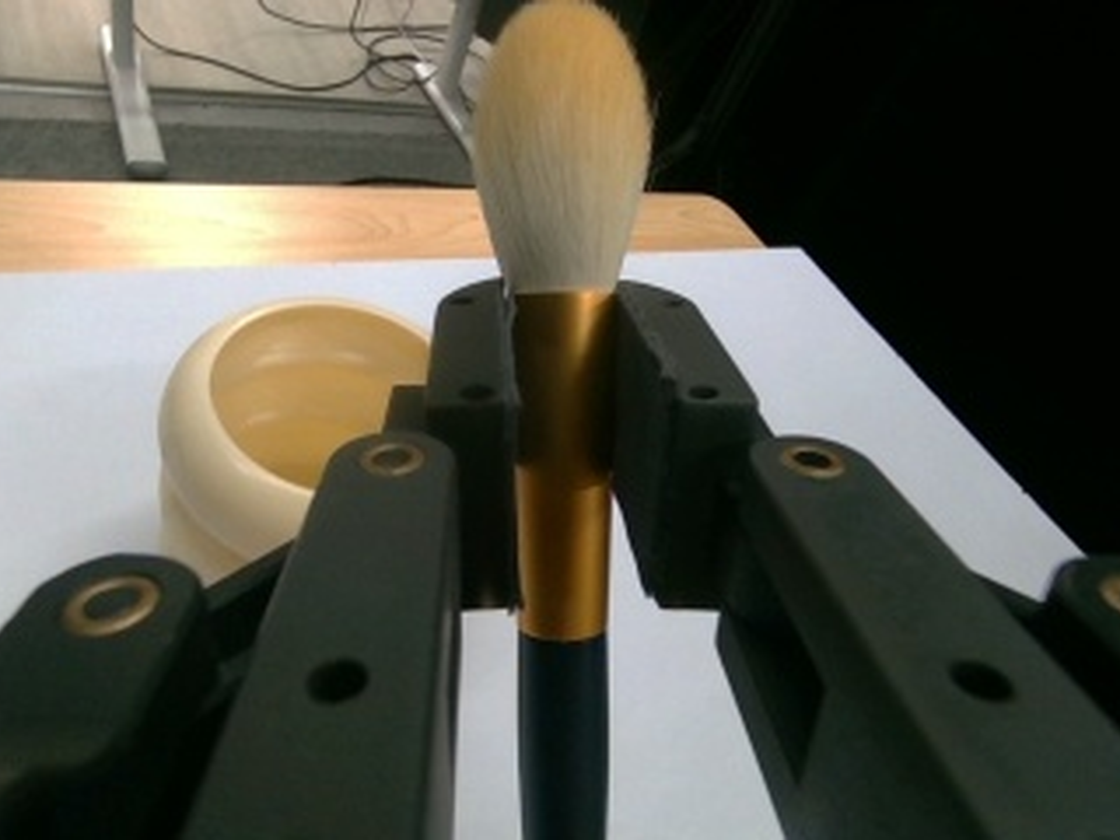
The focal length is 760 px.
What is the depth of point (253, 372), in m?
0.26
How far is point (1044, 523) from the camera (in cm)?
49.0
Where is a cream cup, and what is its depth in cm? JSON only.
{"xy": [285, 376], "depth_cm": 27.6}
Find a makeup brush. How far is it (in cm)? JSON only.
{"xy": [561, 127], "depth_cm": 10.1}
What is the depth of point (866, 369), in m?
0.54
